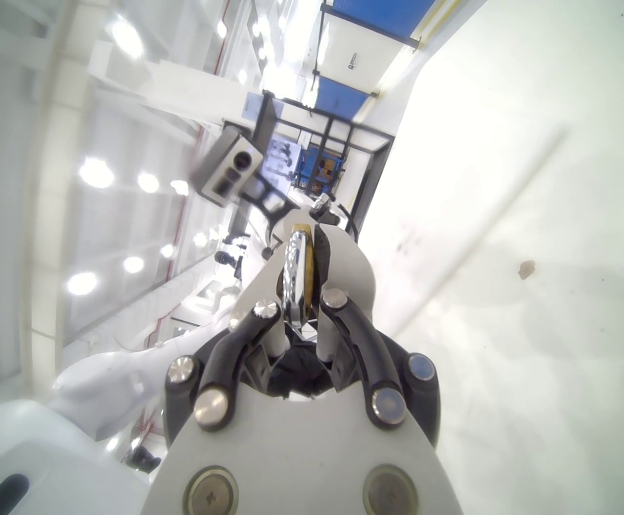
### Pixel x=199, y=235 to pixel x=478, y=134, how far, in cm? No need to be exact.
614

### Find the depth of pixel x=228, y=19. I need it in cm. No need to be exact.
418

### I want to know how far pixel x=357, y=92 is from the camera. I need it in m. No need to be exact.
3.15

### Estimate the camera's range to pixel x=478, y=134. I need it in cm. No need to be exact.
25

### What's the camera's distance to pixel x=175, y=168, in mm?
4669

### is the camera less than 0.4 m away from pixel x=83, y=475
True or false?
true

